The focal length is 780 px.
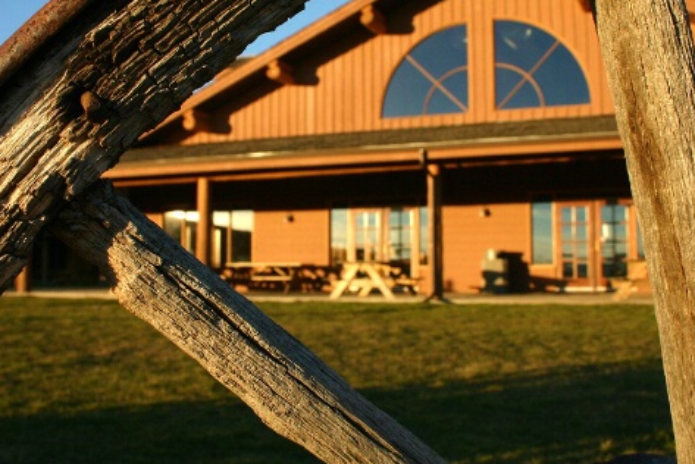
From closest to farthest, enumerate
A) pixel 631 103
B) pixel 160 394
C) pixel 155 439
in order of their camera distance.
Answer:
1. pixel 631 103
2. pixel 155 439
3. pixel 160 394

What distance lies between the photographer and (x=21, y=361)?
780 centimetres

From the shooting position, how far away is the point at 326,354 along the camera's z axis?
8.22 m

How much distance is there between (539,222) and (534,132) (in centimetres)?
387

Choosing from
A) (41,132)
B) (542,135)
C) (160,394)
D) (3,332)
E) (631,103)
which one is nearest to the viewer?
(41,132)

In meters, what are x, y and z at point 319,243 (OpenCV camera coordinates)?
(-0.68, 0.27, 19.05)

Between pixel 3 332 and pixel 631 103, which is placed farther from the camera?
pixel 3 332

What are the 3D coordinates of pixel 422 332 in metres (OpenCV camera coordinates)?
(0.97, 1.29, 10.08)

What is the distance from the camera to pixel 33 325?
11.0 m

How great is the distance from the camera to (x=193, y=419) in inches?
211

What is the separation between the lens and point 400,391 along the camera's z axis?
6181 millimetres

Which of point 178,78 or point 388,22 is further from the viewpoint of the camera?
point 388,22

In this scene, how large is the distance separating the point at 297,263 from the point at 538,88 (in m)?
6.42

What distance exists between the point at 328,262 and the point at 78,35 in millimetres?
18064

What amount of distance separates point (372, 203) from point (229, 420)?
1359cm

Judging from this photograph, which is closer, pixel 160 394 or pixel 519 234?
pixel 160 394

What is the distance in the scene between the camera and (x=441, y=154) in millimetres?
14695

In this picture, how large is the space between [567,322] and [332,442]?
10398 mm

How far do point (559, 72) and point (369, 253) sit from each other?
607 centimetres

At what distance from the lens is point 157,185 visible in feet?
69.2

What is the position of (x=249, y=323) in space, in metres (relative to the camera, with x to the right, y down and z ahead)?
(-0.13, 0.12, 1.04)

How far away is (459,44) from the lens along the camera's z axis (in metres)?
16.5

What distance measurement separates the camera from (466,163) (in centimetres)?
1577
